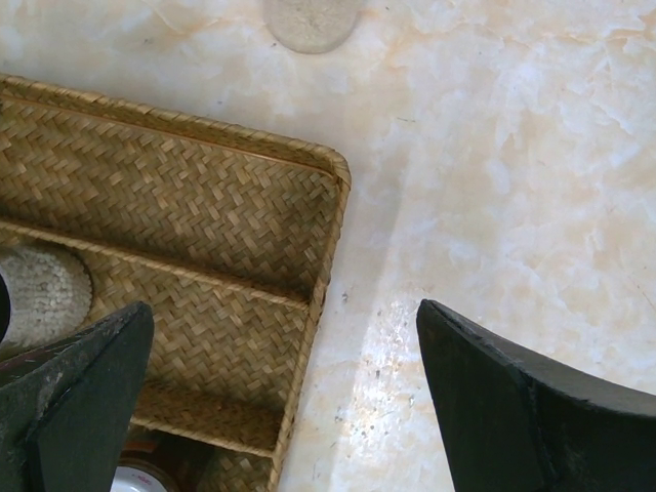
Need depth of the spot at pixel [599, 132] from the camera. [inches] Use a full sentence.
The z-distance from the camera to the spot at pixel [599, 132] is 12 in.
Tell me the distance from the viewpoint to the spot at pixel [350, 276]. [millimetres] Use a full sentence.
The spot at pixel [350, 276] lies at roughly 306 mm from the camera.
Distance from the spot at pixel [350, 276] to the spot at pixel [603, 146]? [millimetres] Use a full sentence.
Measured in 3D, the distance from the spot at pixel [603, 146] to the spot at pixel [350, 276] is 196 mm.
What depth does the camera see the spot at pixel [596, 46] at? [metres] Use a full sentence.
The spot at pixel [596, 46] has a depth from the camera of 0.32 m.
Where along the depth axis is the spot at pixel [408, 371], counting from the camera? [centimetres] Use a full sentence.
The camera is separated from the spot at pixel [408, 371] by 31 cm.
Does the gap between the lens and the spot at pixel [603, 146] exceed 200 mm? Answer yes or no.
Yes.
